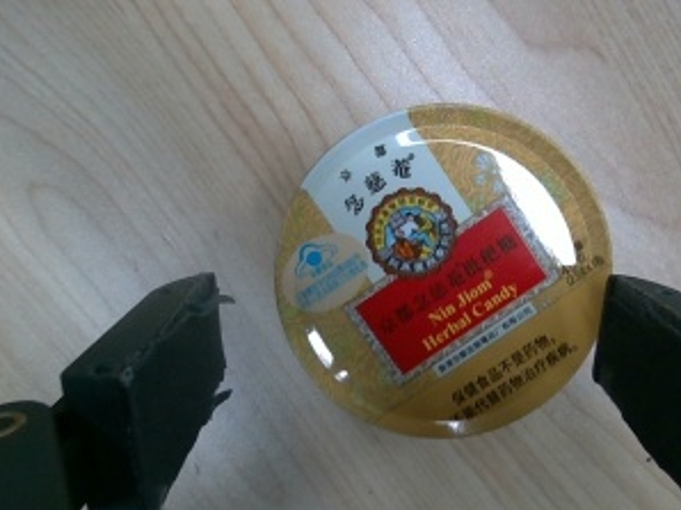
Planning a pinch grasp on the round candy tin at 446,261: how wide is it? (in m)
0.067 m
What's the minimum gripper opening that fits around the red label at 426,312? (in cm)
1.4 cm
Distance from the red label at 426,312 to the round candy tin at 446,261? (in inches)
0.4 in
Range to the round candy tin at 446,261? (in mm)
101 mm
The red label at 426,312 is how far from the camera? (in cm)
10.3 cm
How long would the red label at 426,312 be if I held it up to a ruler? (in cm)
3.5 cm
